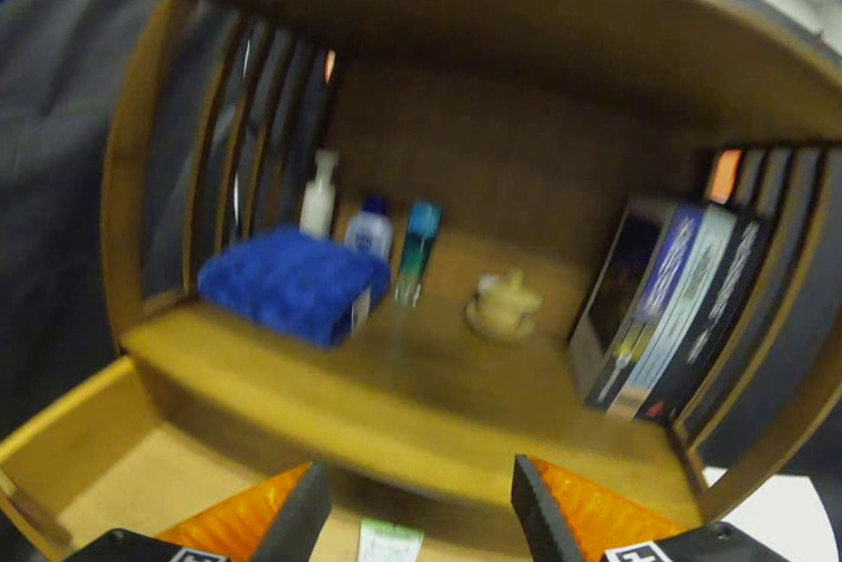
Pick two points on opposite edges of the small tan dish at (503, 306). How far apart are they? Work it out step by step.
Real span ≈ 8.5 cm
Opposite edges: (474, 296), (536, 314)
Apparent span = √((536 - 474)² + (314 - 296)²) = 65 px
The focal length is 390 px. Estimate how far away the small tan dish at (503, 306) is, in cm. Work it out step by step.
Depth = focal length × real span / apparent span = 390 × 8.5 / 65 = 51.0 cm
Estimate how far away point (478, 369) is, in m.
0.406
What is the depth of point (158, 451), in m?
0.297
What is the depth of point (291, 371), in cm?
33.6
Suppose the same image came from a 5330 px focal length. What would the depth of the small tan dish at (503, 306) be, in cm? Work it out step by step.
Depth = focal length × real span / apparent span = 5330 × 8.5 / 65 = 697.0 cm
